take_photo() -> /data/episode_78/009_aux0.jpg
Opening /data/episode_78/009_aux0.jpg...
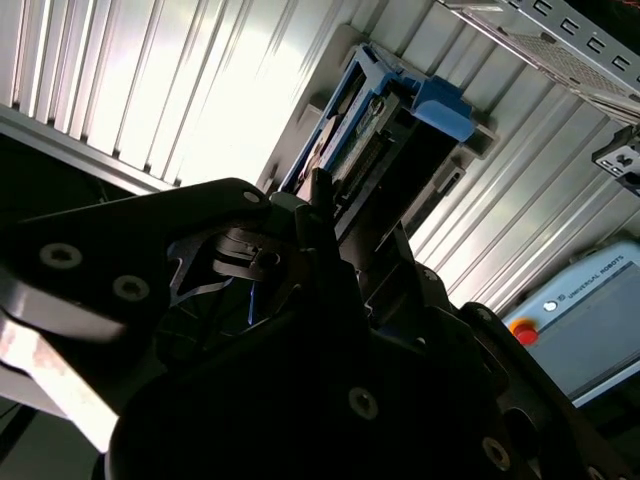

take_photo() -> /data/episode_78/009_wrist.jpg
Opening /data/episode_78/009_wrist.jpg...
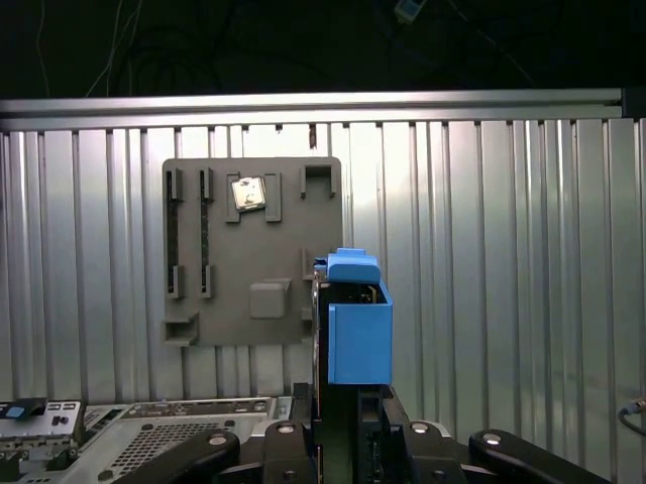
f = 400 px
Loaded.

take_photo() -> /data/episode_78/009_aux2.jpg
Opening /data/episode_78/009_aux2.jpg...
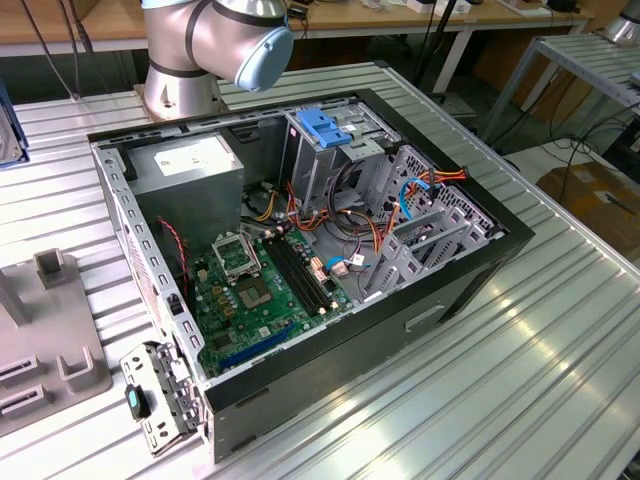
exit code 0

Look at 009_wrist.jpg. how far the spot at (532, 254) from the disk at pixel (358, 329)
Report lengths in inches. 17.3
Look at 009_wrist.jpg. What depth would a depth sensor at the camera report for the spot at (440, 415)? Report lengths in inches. 18.9
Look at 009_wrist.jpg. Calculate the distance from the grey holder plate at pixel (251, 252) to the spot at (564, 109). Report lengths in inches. 16.4
